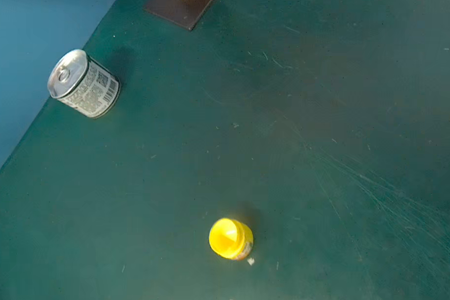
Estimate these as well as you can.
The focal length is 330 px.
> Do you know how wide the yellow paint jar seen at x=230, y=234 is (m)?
0.043
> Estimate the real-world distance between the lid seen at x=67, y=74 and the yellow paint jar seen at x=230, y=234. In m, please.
0.350
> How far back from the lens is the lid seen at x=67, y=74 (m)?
0.476
